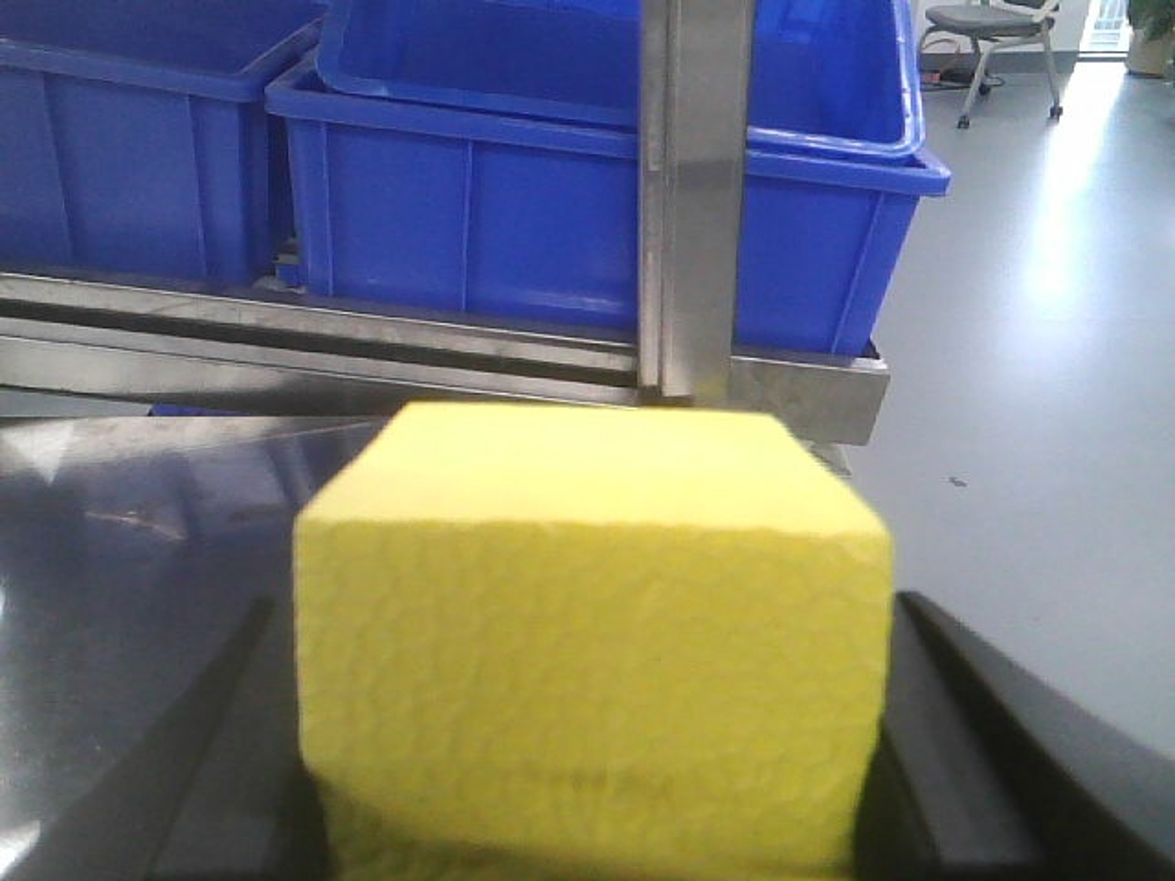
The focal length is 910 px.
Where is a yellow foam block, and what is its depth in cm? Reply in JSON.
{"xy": [593, 632], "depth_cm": 8.0}
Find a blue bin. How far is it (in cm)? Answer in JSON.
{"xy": [144, 166], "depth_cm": 66.4}
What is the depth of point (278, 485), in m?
0.571
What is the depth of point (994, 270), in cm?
273.7
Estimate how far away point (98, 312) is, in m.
0.661
